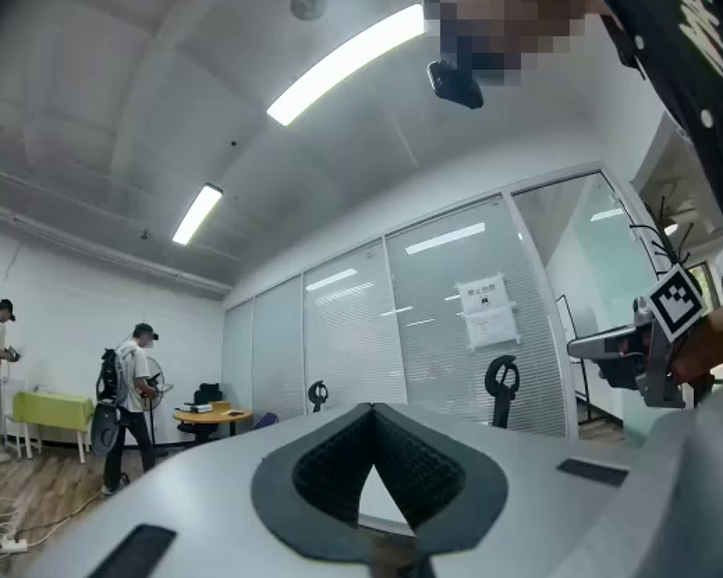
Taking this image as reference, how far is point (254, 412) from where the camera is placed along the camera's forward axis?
7.687ft

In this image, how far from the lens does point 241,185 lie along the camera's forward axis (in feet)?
8.403

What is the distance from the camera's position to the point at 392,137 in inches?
83.29

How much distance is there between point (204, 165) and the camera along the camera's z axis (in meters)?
2.168

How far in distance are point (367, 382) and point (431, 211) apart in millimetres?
1543

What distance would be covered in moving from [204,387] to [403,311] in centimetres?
352.8

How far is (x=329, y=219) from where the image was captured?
2418 millimetres

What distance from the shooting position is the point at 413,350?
1.484 metres

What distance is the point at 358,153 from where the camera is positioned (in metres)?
2.304

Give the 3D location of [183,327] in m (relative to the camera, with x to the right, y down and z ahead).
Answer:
(-2.982, 0.612, 2.908)

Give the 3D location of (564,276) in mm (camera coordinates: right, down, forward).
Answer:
(1338, -101, 1050)

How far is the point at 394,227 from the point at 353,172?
3.804ft

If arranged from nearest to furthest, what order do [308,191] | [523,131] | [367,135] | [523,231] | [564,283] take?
[564,283], [523,231], [523,131], [367,135], [308,191]

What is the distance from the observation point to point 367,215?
6.890ft

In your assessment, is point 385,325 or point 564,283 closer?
point 564,283

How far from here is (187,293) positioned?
312.6 cm

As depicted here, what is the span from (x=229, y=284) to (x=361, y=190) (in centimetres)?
291.9

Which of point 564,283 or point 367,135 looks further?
point 367,135

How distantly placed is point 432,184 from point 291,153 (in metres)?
1.690

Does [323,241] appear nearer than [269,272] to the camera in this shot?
Yes

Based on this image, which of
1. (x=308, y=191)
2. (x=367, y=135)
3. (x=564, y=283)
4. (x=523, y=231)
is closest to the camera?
(x=564, y=283)

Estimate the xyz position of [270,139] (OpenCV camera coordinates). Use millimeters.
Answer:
(-1042, -1708, 2052)

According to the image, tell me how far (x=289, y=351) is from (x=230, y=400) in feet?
5.578
